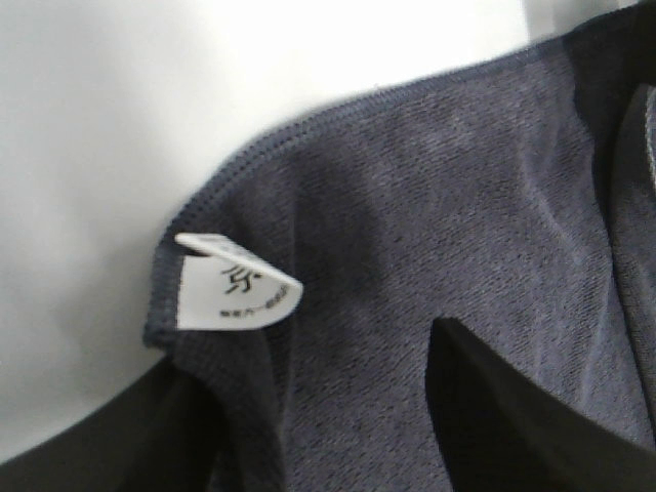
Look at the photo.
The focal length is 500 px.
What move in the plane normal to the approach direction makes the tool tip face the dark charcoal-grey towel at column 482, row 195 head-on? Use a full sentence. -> The gripper is lined up with the dark charcoal-grey towel once it moves 5.0 cm to the right and 2.4 cm up.
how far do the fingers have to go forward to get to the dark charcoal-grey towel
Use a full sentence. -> The approach-axis offset between the TCP and the dark charcoal-grey towel is 4.9 cm.
